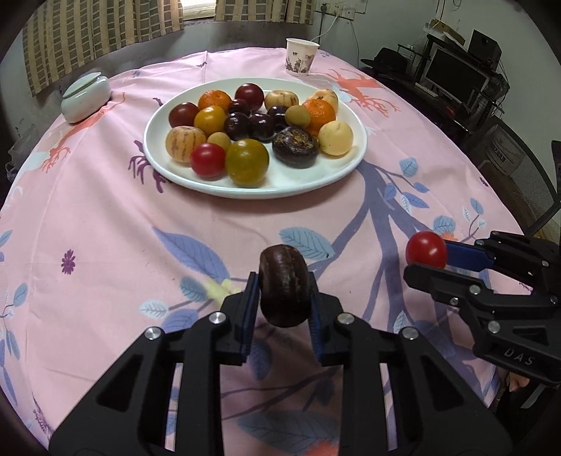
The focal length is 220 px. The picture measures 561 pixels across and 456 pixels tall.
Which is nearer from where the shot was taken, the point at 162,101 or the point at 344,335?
the point at 344,335

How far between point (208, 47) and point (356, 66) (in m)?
0.892

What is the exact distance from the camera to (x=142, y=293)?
130mm

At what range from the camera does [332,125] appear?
199mm

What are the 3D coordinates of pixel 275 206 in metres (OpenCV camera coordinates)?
(-0.004, -0.014, 0.185)

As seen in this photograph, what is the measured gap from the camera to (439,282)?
0.094 m

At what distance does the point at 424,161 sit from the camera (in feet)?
0.801

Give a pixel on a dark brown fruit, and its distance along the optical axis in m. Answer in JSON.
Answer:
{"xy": [285, 285], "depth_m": 0.091}

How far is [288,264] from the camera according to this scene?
0.098m

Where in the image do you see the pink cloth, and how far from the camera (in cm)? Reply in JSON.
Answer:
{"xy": [105, 246], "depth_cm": 14.5}

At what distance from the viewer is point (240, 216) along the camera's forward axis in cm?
17.6

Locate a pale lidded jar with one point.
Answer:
[86, 95]

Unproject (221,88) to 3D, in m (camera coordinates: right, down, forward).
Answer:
(-0.088, -0.202, 0.271)

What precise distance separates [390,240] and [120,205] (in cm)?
25.6

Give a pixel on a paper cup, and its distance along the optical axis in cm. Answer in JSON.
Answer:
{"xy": [302, 56], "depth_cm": 34.9}

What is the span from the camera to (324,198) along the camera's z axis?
0.644 ft

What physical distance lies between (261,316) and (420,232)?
0.118m

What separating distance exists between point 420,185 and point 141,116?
1.387 ft

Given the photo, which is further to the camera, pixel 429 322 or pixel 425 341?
pixel 429 322

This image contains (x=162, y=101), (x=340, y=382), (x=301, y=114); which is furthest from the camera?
(x=162, y=101)

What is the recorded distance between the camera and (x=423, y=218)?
7.73 inches
